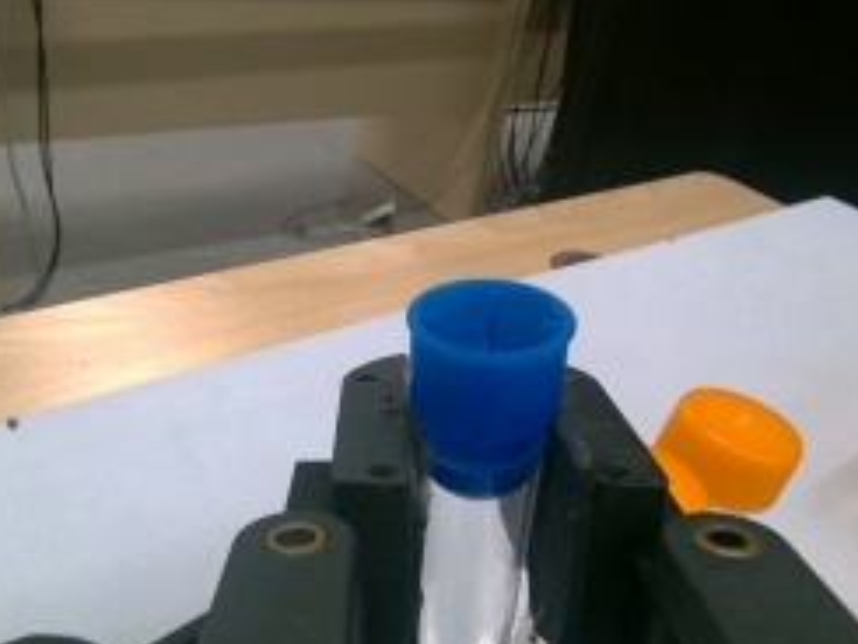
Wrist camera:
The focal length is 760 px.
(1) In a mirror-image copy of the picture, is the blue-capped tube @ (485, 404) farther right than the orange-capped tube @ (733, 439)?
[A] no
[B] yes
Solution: B
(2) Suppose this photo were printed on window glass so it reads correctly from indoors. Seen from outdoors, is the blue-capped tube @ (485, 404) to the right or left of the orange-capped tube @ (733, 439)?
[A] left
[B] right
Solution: B
